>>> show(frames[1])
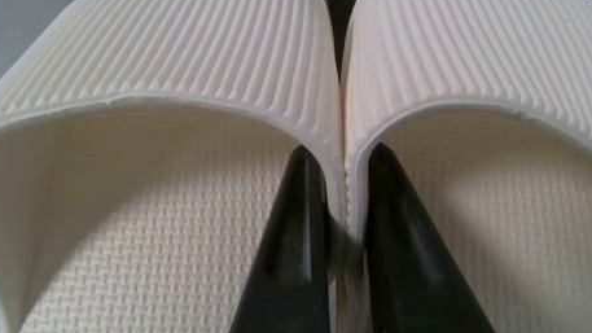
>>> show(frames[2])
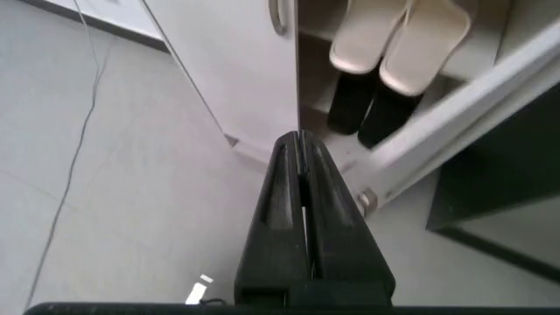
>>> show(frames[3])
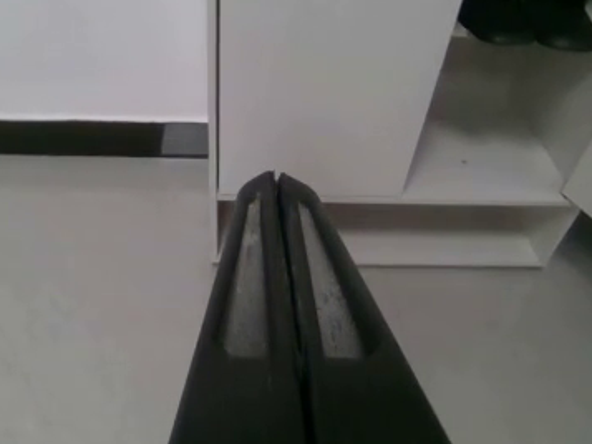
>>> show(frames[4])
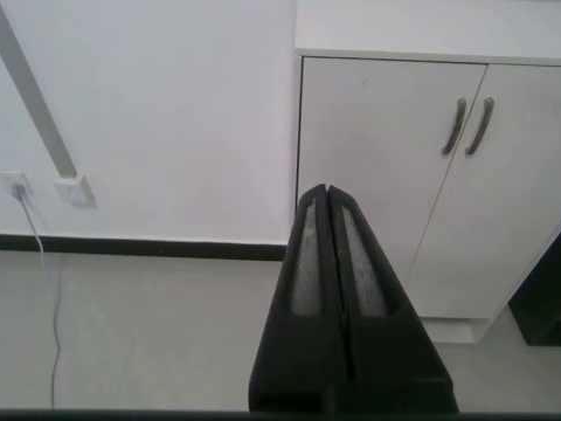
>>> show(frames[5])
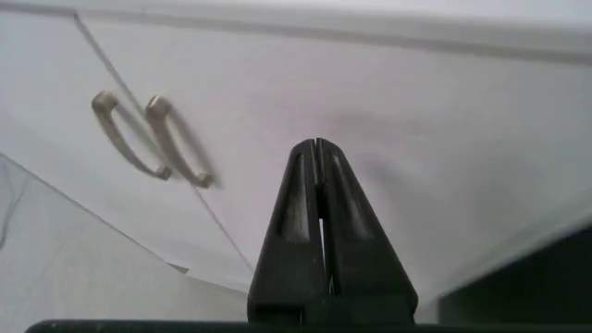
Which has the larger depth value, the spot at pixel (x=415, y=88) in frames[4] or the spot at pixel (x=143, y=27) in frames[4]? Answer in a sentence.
Of the spot at pixel (x=415, y=88) in frames[4] and the spot at pixel (x=143, y=27) in frames[4], the one sitting further away is the spot at pixel (x=143, y=27) in frames[4].
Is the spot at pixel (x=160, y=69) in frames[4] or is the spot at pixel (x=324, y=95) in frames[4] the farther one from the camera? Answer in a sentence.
Of the spot at pixel (x=160, y=69) in frames[4] and the spot at pixel (x=324, y=95) in frames[4], the more distant from the viewpoint is the spot at pixel (x=160, y=69) in frames[4].
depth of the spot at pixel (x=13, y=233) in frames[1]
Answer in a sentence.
Along the camera's viewing axis, the spot at pixel (x=13, y=233) in frames[1] is 18.2 cm out.
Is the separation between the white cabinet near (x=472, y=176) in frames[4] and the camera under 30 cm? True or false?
false
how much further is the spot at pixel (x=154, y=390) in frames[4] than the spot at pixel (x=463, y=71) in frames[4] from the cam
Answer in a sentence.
The spot at pixel (x=154, y=390) in frames[4] is more remote from the camera than the spot at pixel (x=463, y=71) in frames[4] by 42.2 cm.
